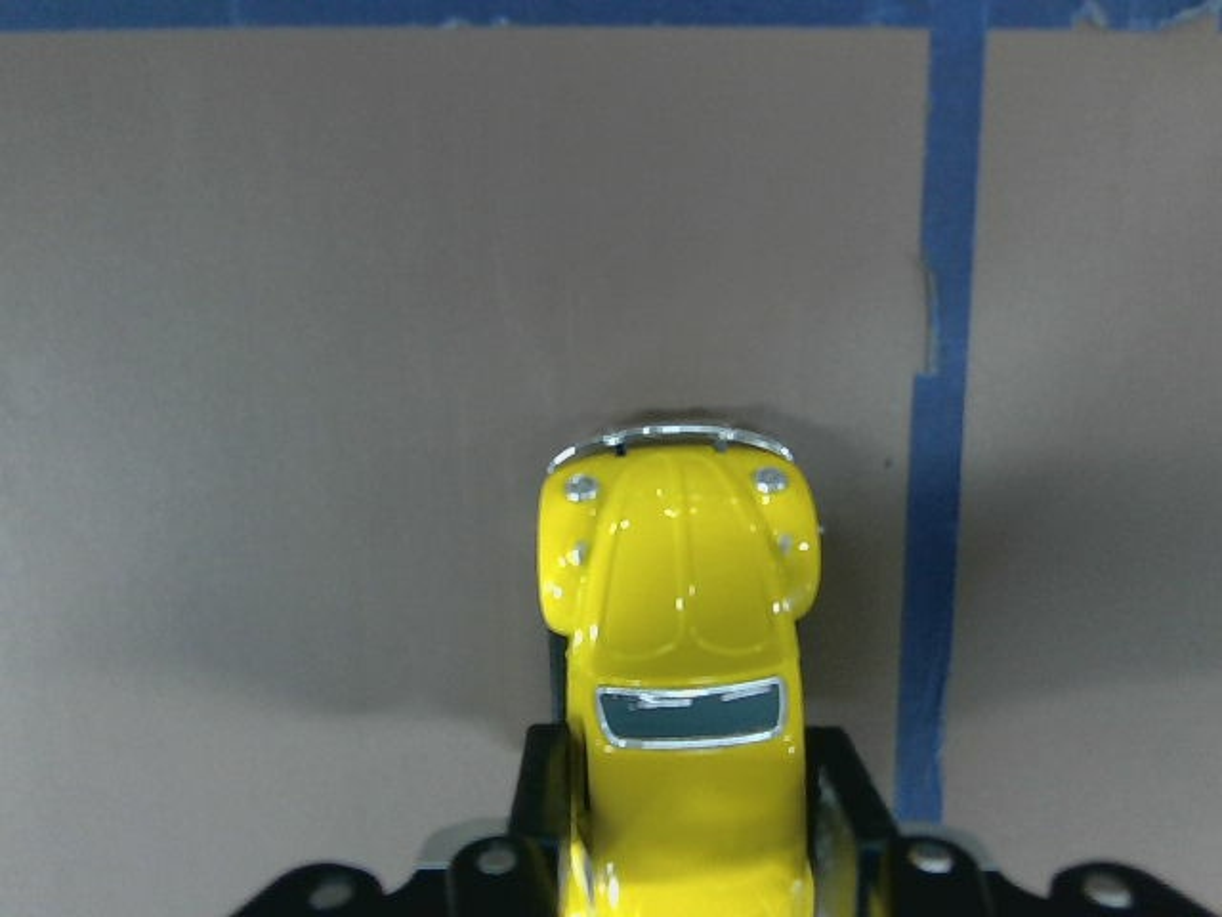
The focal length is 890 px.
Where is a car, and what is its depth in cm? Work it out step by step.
Location: (676, 526)
Endpoints: (566, 669), (799, 669)
Span in pixels = 799 - 566 = 233 px
Actual span ≈ 3.6 cm
Distance from the camera = focal length × actual span / span in pixels = 890 × 3.6 / 233 = 13.8 cm
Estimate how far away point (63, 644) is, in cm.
17.4
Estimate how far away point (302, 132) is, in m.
0.155
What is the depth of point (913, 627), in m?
0.181
